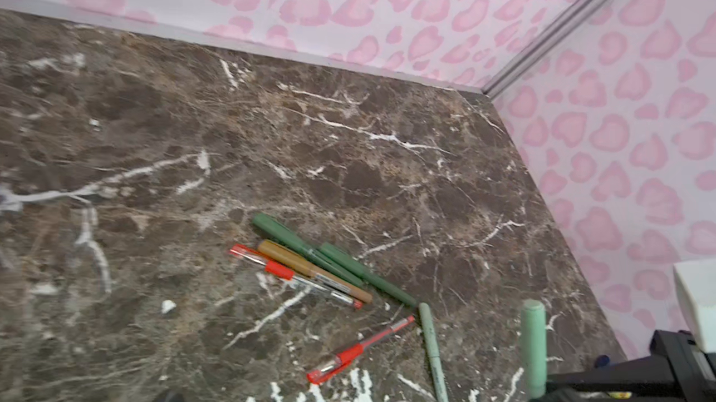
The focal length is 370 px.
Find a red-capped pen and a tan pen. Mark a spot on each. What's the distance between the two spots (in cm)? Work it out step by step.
Red-capped pen: at (239, 251), depth ≈ 35.8 cm
Tan pen: at (280, 254), depth ≈ 37.8 cm
Offset across the image ≈ 3.5 cm
Depth offset = 37.8 − 35.8 = 2.0 cm
Straight-line distance = √(offset across the image² + depth offset²) = √(3.5² + 2.0²) = 4.0 cm
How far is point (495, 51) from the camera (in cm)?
80.3
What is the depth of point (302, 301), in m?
0.38
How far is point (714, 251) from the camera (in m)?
0.65
